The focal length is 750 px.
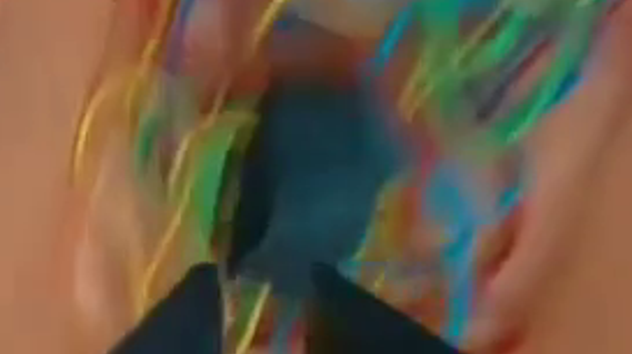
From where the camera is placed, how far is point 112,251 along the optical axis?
187mm

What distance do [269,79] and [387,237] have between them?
0.048m

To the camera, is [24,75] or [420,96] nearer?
[24,75]

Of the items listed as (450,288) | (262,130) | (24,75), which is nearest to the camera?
(24,75)

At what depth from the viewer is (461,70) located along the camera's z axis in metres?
0.180

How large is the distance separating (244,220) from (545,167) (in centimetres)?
7.4

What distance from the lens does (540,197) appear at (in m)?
0.196

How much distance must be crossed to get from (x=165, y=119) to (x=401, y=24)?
0.059 meters

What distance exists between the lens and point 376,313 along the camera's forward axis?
0.296 ft

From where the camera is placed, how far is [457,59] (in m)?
0.179

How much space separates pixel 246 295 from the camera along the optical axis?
7.40 inches

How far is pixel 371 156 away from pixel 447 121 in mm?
20

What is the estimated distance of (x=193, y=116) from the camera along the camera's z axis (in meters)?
0.179

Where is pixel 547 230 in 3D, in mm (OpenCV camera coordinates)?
(55, 13, 196)

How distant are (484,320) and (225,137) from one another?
0.080m

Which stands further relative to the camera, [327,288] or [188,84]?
[188,84]

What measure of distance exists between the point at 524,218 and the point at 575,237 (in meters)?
0.012

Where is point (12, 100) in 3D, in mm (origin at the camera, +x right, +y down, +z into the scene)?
(-52, -13, 123)

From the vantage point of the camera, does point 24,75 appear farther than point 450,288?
No

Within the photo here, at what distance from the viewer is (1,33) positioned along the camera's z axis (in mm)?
106

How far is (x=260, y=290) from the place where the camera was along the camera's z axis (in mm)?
186

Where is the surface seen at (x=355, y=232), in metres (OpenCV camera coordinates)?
(0.008, 0.013, 0.182)

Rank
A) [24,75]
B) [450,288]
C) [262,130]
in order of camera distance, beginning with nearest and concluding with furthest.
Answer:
[24,75] → [262,130] → [450,288]
